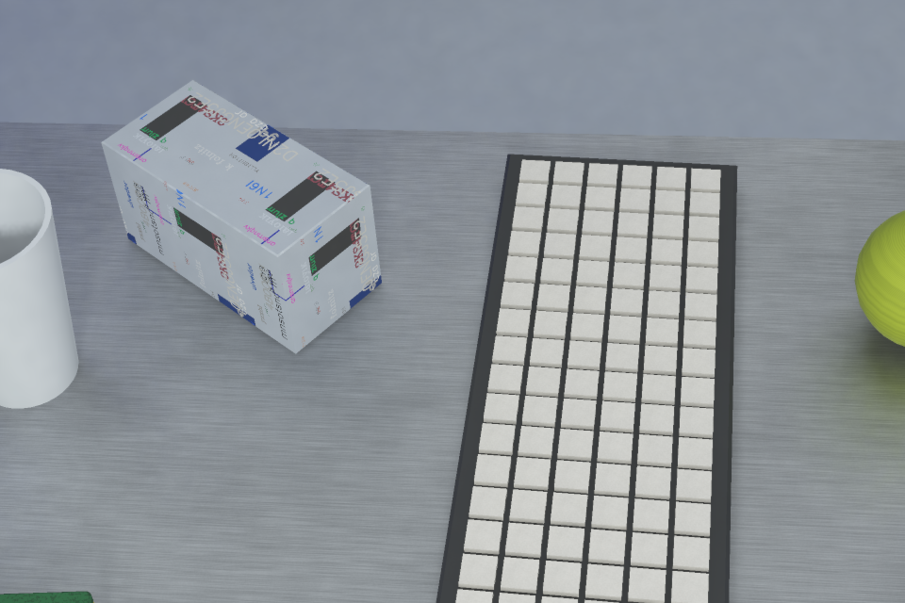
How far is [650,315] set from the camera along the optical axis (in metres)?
0.836

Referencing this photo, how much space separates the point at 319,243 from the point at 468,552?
0.178 metres

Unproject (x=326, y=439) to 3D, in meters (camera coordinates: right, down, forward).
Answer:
(-0.063, 0.069, 0.811)

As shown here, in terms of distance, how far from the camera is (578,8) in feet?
7.741

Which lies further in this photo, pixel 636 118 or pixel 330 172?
pixel 636 118

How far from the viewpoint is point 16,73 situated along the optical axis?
2.324 meters

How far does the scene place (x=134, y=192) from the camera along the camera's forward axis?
2.855ft

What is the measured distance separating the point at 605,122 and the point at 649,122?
59mm

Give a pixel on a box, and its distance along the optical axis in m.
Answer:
[245, 213], 0.817 m

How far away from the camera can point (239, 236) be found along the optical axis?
81.2cm

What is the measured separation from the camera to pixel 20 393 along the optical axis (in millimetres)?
824

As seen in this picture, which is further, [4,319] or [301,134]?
[301,134]

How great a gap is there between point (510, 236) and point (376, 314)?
8.4 cm

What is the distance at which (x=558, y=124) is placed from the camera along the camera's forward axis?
7.187ft

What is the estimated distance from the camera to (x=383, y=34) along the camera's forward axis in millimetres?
2343

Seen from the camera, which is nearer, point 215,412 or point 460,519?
point 460,519

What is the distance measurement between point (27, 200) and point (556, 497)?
0.297 m

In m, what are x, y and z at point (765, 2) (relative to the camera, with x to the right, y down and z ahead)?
(0.453, -0.433, 2.348)
